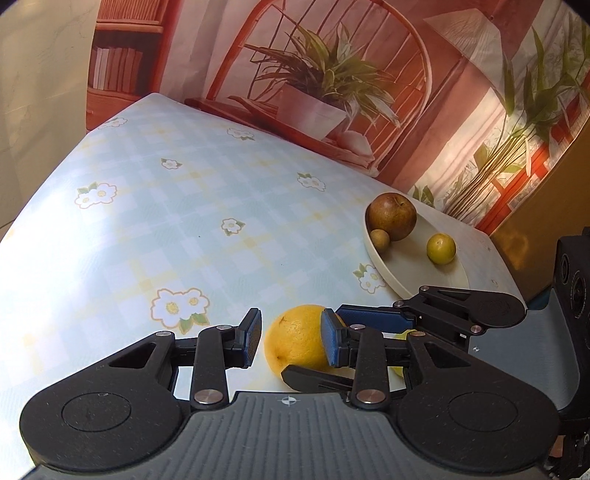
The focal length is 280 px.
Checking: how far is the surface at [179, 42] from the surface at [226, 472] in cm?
60.0 centimetres
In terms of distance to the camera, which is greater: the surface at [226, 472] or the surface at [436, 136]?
the surface at [436, 136]
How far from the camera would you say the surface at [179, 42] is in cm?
39.1 centimetres
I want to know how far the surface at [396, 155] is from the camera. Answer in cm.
58.6 centimetres
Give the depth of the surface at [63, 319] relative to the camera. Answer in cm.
14.5 centimetres
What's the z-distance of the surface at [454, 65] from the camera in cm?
40.0 centimetres
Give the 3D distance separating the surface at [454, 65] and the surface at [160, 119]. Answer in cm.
56.9 centimetres
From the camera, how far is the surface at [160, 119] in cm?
34.9 centimetres
